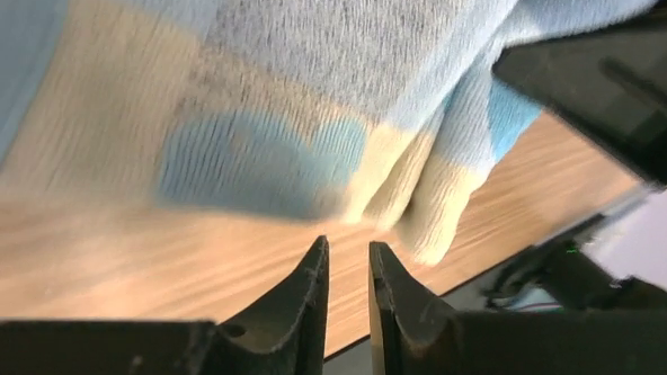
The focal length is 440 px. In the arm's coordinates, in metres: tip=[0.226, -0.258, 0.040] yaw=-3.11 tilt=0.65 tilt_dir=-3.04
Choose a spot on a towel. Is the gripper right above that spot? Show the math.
Towel: at (286, 69)
Spot straight below the gripper: (324, 217)
Offset right in the picture ≈ -0.003 m
Offset up in the picture ≈ 0.058 m
Picture right, in the arm's axes = (cos(yaw), sin(yaw)) = (cos(-3.11), sin(-3.11)) = (-1.000, -0.032)
Picture up, in the arm's axes = (-sin(yaw), cos(yaw)) = (0.032, -1.000)
Move = offset right × picture right + offset up × picture up = -0.003 × (-1.000, -0.032) + 0.058 × (0.032, -1.000) = (0.005, -0.058) m
Goal = tip + move = (0.226, -0.258) + (0.005, -0.058) = (0.231, -0.316) m
Distance to move = √(0.005² + (-0.058)²) = 0.058 m
Lined up (within 0.02 m)? 0.058 ≥ 0.02, so no
